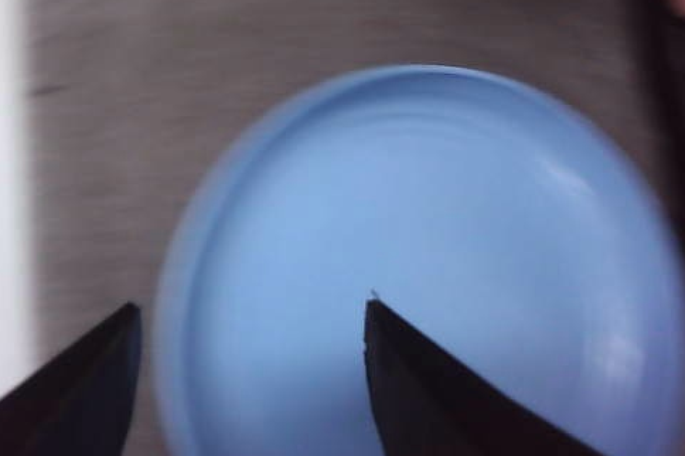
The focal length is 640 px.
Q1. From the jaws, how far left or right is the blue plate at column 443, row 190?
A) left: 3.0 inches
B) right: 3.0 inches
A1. B

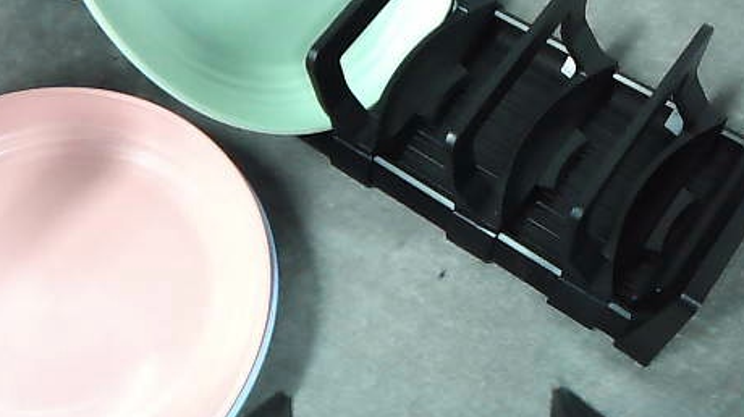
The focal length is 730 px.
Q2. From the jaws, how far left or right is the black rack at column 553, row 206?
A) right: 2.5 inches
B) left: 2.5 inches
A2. A

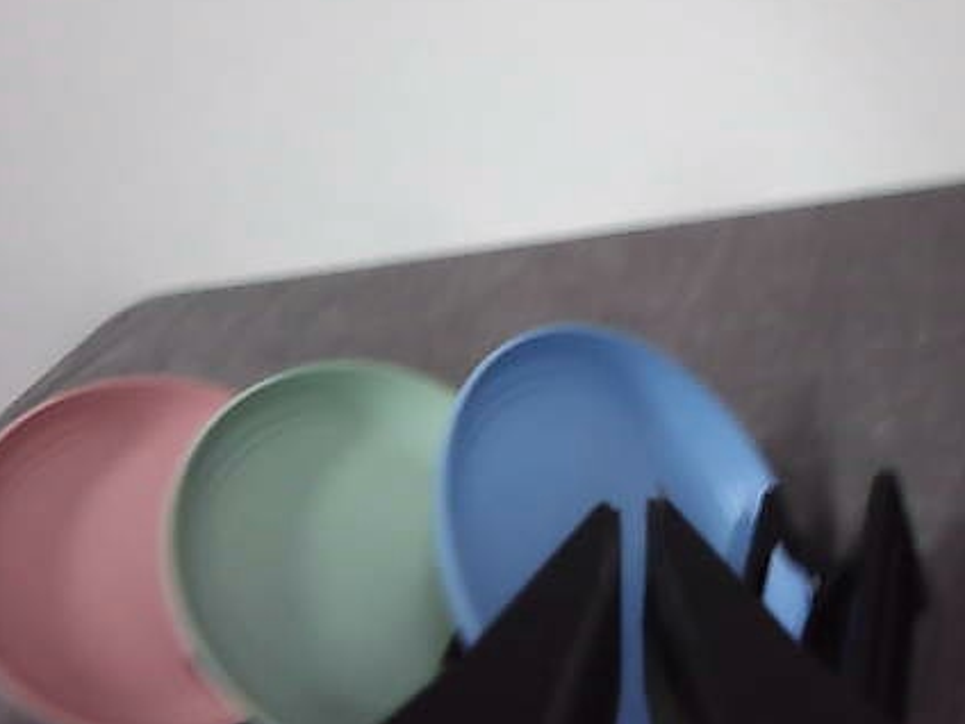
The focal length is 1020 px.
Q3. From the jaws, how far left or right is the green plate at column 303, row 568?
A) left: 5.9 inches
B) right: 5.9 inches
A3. A

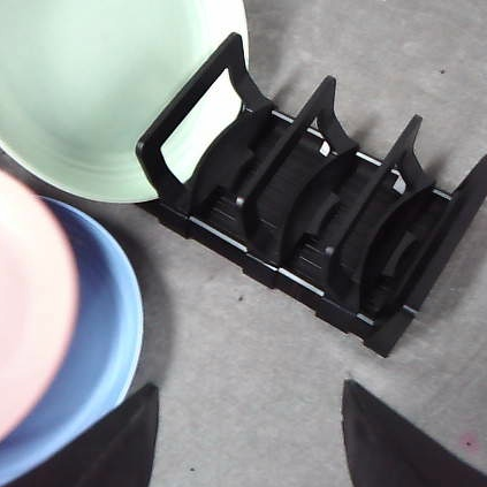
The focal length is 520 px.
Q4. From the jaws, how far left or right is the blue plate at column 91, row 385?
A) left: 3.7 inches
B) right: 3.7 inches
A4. A

